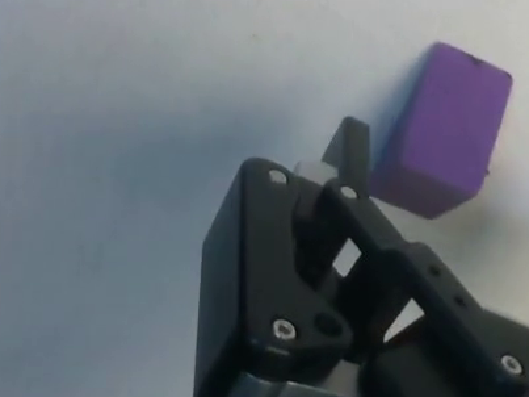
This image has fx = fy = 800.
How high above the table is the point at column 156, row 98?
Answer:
It's 0.0cm up.
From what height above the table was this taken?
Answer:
The camera is at 26.1cm.
